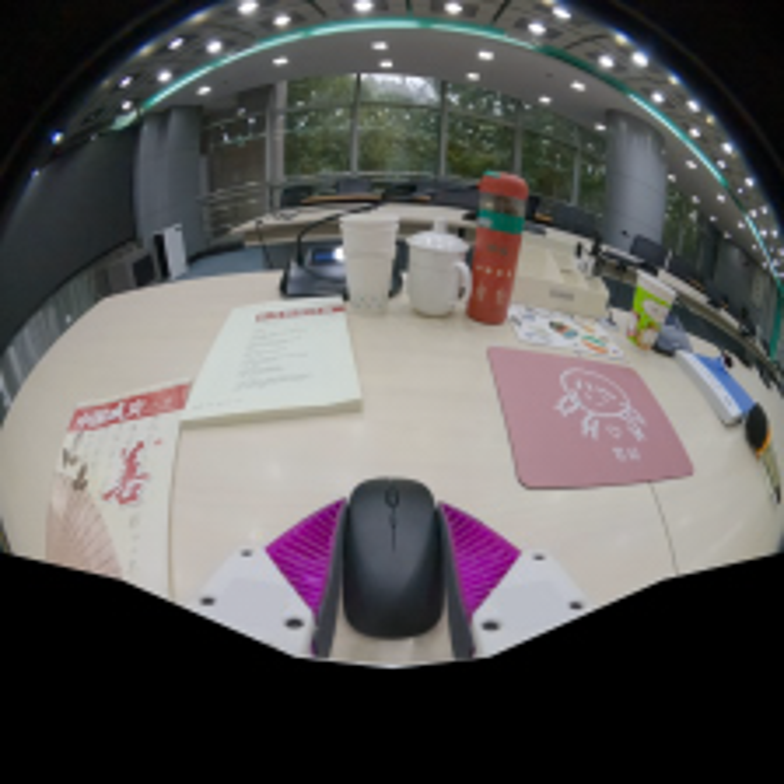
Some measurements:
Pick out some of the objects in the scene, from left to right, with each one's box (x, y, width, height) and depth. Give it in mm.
- white paper notepad: [182, 298, 178, 129], 325 mm
- black electronic device: [280, 242, 126, 59], 494 mm
- white paper cup: [340, 214, 59, 101], 360 mm
- white ceramic mug: [406, 224, 66, 91], 389 mm
- red thermos bottle: [466, 172, 62, 154], 319 mm
- pink mouse pad: [490, 350, 203, 140], 275 mm
- sticker sheet: [508, 304, 115, 56], 441 mm
- beige storage box: [511, 234, 98, 84], 504 mm

